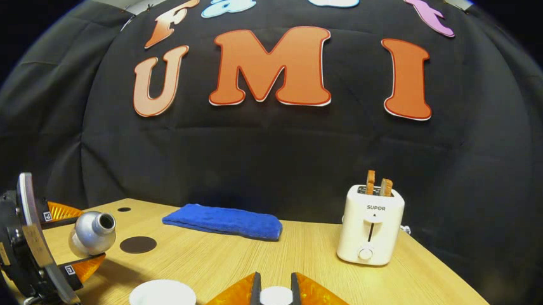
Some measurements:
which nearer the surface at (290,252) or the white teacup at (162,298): The white teacup at (162,298)
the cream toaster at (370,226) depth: 33.4 centimetres
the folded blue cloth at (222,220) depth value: 57.4 centimetres
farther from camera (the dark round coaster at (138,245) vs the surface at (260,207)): The surface at (260,207)
